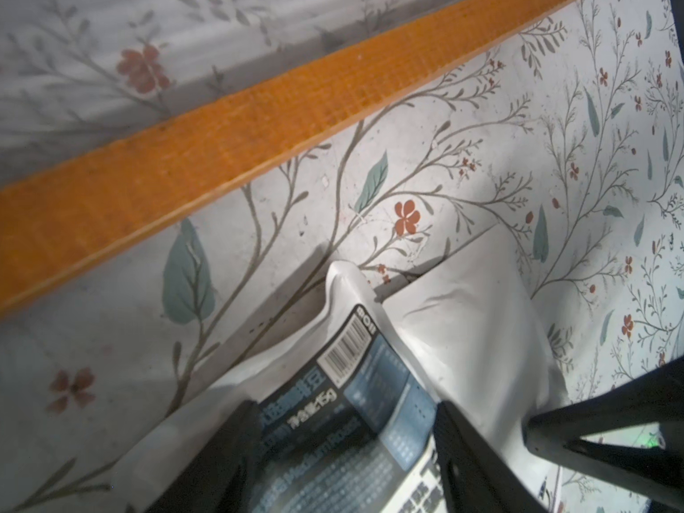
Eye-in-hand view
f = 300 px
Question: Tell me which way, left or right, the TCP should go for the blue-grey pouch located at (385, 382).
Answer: For the blue-grey pouch located at (385, 382), it's right.

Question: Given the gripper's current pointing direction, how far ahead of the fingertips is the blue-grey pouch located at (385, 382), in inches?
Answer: 0.6 in along the approach axis.

